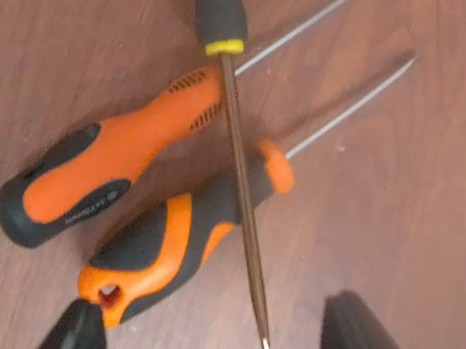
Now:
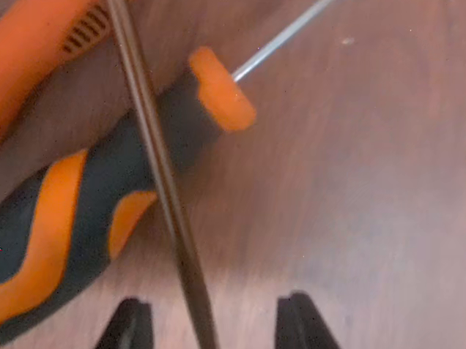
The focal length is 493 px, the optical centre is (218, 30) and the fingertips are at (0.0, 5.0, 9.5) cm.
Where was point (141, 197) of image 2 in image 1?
[225, 226]
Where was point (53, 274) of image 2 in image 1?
[173, 270]
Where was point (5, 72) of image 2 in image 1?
[158, 136]
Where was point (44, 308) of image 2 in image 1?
[160, 294]
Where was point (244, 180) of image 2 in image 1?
[272, 231]
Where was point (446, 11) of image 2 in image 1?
[396, 139]
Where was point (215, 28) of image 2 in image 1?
[267, 130]
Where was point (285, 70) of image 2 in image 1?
[305, 162]
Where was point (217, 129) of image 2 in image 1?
[272, 189]
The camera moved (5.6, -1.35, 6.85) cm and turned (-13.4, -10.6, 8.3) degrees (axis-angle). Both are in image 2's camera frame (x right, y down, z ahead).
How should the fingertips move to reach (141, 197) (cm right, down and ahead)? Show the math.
Match in image 1: (225, 226)
Lens distortion: small
Without the rotation = (225, 226) rotated by (13.4, 10.6, -8.3) degrees = (334, 95)
Shift in x = 334 − 141 = 193 px
Pixels from centre = 334 − 218 = 116 px
Depth = (focal length × move right − pixels from centre × move ahead) ÷ shift = (493 × 5.6 − 116 × 6.85) ÷ 193 = (2760.8 − 794.6) ÷ 193 = 1966.2 ÷ 193 = 10.2 cm
Right of the camera ≈ -1.6 cm
Down from the camera ≈ 3.2 cm
Offset = (right, down, depth) − fingertips = (-1.6, 3.2, 10.2) − (0.0, 5.0, 9.5) = (-1.6, -1.8, 0.7) cm
If I closed now, would that point be between the fingertips? maybe
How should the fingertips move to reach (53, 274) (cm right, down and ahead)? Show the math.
Match in image 1: (173, 270)
Lens distortion: small
Without the rotation = (173, 270) rotated by (13.4, 10.6, -8.3) degrees = (289, 138)
Shift in x = 289 − 53 = 236 px
Pixels from centre = 289 − 218 = 71 px
Depth = (focal length × move right − pixels from centre × move ahead) ÷ shift = (493 × 5.6 − 71 × 6.85) ÷ 236 = (2760.8 − 486.35) ÷ 236 = 2274.45 ÷ 236 = 9.6 cm
Right of the camera ≈ -3.2 cm
Down from the camera ≈ 4.4 cm
Offset = (right, down, depth) − fingertips = (-3.2, 4.4, 9.6) − (0.0, 5.0, 9.5) = (-3.2, -0.6, 0.1) cm
If I closed now, would that point be between the fingertips? maybe
